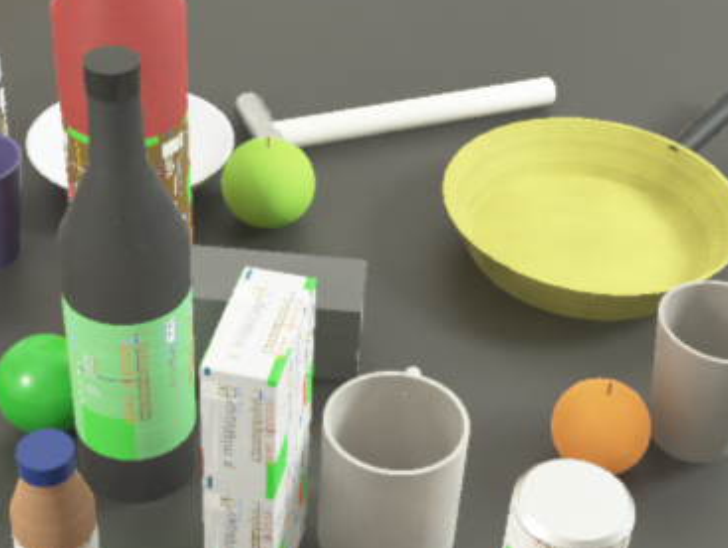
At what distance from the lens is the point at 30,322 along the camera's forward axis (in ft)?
3.327

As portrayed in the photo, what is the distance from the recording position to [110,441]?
0.850 meters

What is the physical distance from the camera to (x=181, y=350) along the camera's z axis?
0.828m

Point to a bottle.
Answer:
[56,545]

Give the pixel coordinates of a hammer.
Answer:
(391, 114)

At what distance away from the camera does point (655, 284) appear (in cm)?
108.4

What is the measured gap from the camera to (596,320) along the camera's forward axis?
1.052m

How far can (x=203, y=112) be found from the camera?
1196mm

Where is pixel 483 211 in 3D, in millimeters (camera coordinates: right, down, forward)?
(99, -52, 1148)

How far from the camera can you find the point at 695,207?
3.764 feet

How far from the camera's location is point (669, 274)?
1095 mm

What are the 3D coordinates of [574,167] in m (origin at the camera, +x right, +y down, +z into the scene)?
(0.182, -0.092, 1.197)

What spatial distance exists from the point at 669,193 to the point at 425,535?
0.470 meters
